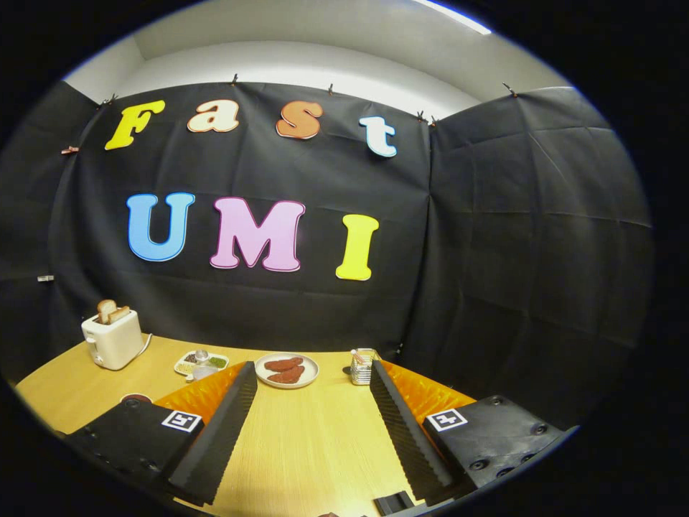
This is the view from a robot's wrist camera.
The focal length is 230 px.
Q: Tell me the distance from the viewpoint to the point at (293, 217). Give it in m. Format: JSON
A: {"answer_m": 0.864}
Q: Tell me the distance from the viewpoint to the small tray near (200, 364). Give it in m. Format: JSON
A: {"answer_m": 0.517}
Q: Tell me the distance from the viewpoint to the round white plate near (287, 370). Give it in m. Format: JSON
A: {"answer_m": 0.615}
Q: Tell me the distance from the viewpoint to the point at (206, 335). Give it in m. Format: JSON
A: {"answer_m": 0.764}
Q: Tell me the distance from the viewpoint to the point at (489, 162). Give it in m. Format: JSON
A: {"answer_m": 0.767}
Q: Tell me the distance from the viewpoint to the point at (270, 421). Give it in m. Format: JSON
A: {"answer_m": 0.388}
